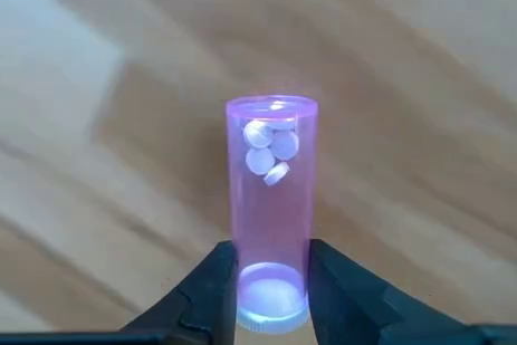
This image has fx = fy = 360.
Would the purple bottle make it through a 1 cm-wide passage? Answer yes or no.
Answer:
No.
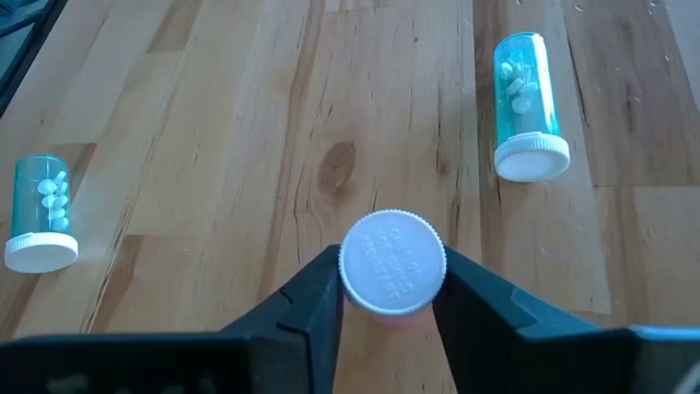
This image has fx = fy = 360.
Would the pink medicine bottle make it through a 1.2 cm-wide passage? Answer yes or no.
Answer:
No.
